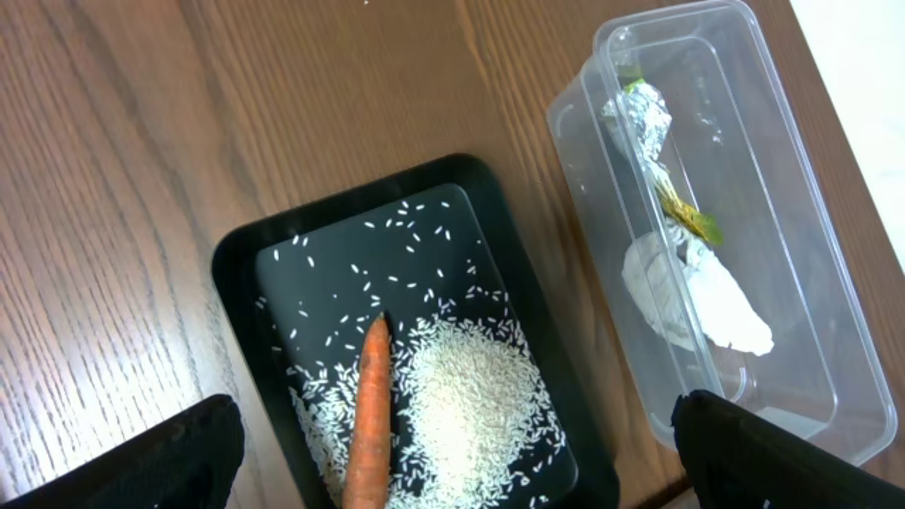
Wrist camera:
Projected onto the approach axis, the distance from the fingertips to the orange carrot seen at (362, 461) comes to 133 mm.
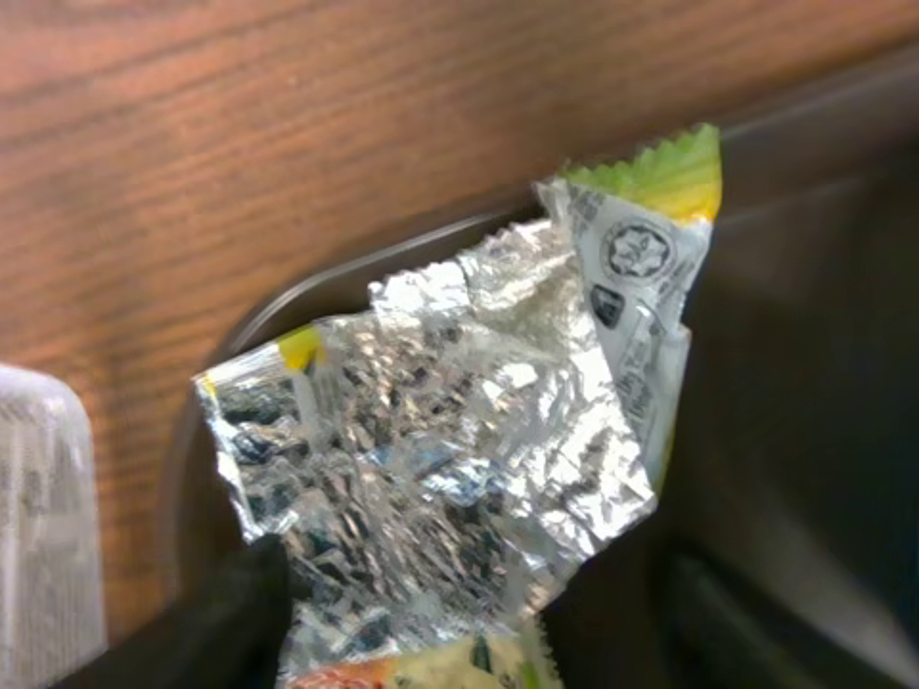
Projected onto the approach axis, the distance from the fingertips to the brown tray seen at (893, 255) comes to 41 mm.
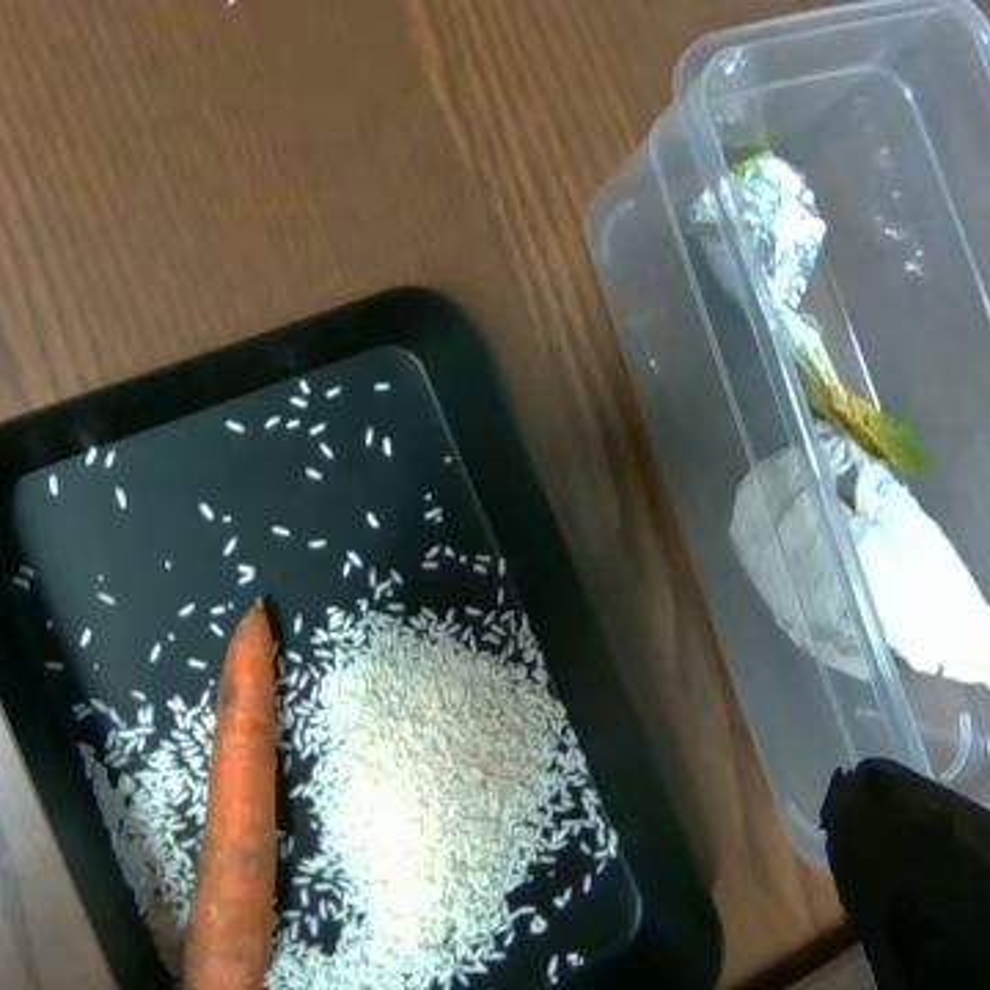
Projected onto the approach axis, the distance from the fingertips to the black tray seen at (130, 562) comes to 195 mm.
